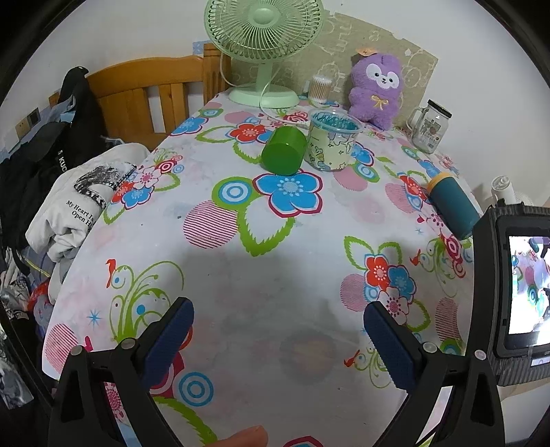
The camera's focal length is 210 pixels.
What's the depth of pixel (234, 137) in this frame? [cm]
31.0 cm
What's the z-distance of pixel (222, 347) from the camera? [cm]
14.3 cm
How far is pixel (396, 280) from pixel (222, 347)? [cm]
18.2 cm
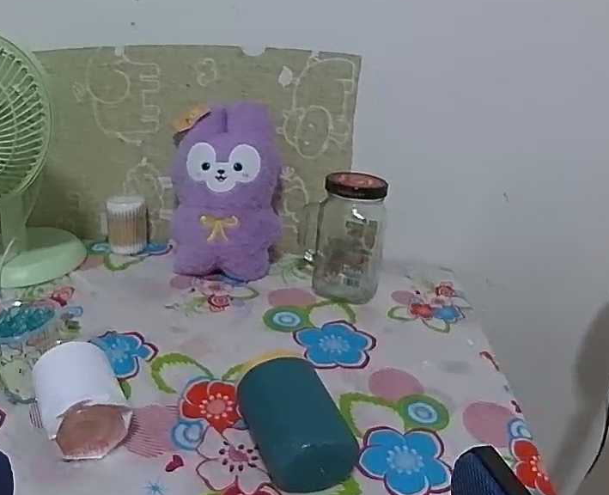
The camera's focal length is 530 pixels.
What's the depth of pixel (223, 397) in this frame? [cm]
44.2 cm
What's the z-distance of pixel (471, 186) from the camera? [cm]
73.5 cm
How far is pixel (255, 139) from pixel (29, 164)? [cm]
28.0 cm
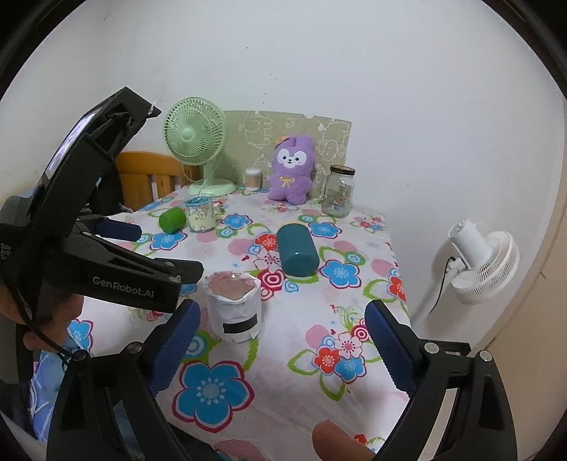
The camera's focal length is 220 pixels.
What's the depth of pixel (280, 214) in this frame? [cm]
59.7 cm
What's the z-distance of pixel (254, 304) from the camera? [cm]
23.5 cm
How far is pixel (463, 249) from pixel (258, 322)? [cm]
65.3 cm
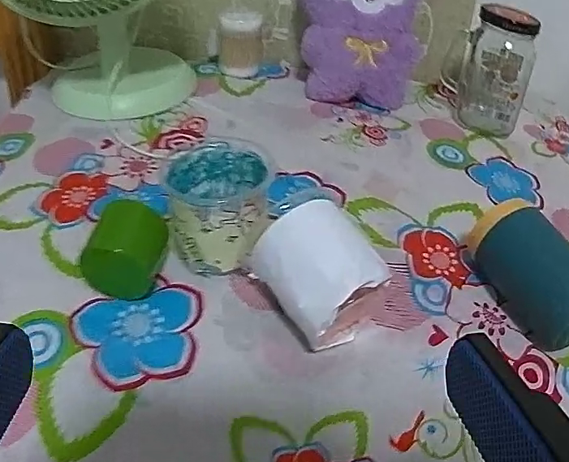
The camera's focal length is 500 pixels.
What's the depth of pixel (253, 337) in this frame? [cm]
31.1 cm
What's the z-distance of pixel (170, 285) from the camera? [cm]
33.7 cm
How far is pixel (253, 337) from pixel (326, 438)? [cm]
8.2 cm
